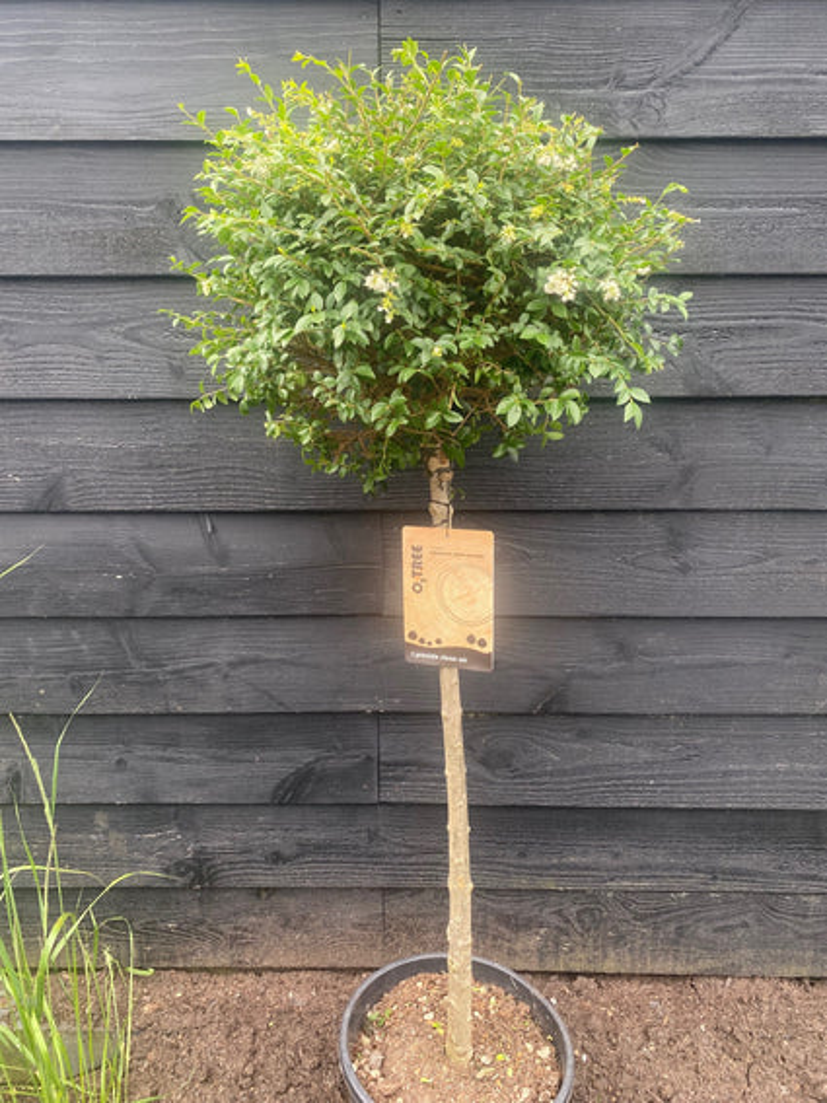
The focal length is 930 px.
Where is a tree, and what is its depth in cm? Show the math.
Position in the image: (423, 283)
Edge pixels: (376, 72), (462, 1053)
Apparent span = sqrt((462 - 376)^2 + (1053 - 72)^2) = 985 px
True span ≈ 100.1 cm
Depth = focal length * true span / apparent span = 930 * 100.1 / 985 = 94.5 cm
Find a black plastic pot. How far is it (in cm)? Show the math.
Position in the image: (440, 965)
Edge pixels: (345, 1010), (561, 1020)
Apparent span = sqrt((561 - 345)^2 + (1020 - 1010)^2) = 216 px
True span ≈ 29.5 cm
Depth = focal length * true span / apparent span = 930 * 29.5 / 216 = 127.0 cm
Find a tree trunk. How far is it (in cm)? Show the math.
Position in the image: (458, 816)
Edge pixels: (440, 454), (464, 1061)
Apparent span = sqrt((464 - 440)^2 + (1061 - 454)^2) = 607 px
True span ≈ 76.8 cm
Depth = focal length * true span / apparent span = 930 * 76.8 / 607 = 117.7 cm
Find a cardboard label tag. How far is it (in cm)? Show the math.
Position in the image: (448, 598)
Edge pixels: (442, 530), (454, 664)
Apparent span = sqrt((454 - 442)^2 + (664 - 530)^2) = 135 px
True span ≈ 15.5 cm
Depth = focal length * true span / apparent span = 930 * 15.5 / 135 = 106.8 cm
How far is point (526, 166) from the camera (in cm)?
93.1
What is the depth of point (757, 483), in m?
1.326
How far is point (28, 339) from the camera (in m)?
1.313
